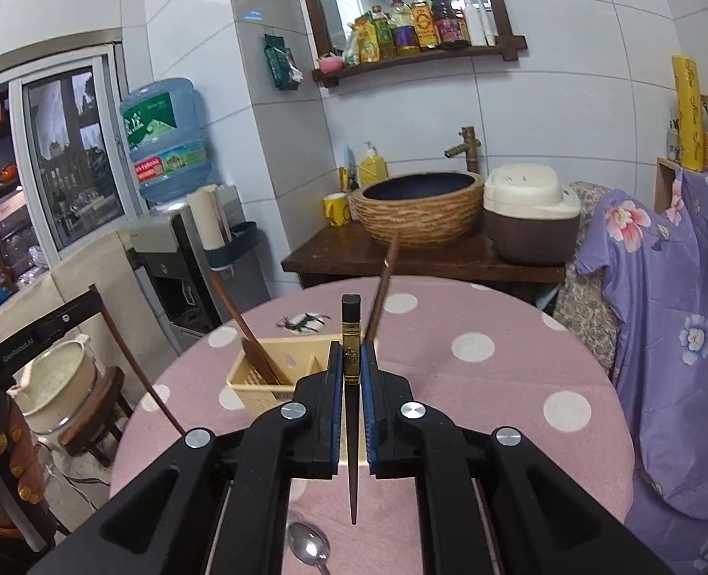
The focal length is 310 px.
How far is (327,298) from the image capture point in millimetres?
686

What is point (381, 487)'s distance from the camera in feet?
0.979

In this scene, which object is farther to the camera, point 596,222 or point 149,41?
point 149,41

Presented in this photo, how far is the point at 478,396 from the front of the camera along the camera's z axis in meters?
0.382

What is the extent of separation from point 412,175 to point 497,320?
0.668m

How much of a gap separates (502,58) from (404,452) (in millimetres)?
1126

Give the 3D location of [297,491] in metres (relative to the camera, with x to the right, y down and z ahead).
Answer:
(-0.066, 0.244, 0.308)

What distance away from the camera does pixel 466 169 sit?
99.4cm

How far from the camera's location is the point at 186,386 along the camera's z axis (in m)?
0.499

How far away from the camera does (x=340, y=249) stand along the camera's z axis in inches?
36.10

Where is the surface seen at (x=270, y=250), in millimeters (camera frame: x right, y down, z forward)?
(-286, -124, 1034)

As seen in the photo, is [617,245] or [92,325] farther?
[92,325]

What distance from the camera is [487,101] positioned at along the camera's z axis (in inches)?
32.85

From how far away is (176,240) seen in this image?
76.2 cm

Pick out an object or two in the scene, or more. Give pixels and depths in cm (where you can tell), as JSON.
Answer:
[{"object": "brown stick", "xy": [384, 288], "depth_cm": 28.7}, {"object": "wooden spatula", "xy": [243, 329], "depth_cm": 31.7}, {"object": "gold band", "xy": [351, 350]}, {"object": "metal spoon", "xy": [310, 546]}, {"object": "flowered purple cloth", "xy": [678, 324]}, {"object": "holder", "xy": [254, 397], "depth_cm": 27.6}]

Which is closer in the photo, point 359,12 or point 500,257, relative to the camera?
point 500,257

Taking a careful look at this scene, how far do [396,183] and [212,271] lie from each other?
659mm

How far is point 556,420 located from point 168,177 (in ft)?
3.452
